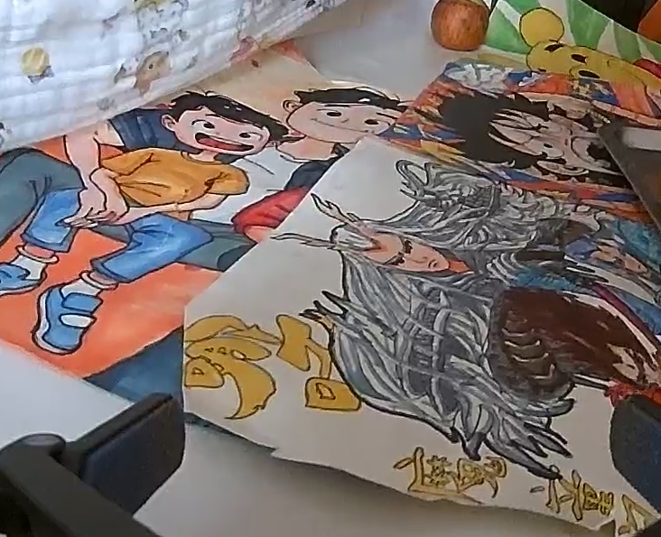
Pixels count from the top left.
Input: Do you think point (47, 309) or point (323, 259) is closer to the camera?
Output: point (47, 309)
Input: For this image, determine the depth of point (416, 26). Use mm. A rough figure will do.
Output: about 733mm
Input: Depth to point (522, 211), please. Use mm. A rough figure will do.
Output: about 356mm
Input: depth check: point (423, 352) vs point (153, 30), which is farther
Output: point (153, 30)
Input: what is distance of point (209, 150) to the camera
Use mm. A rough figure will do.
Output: about 382mm
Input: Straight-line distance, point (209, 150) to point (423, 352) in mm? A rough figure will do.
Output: about 207mm
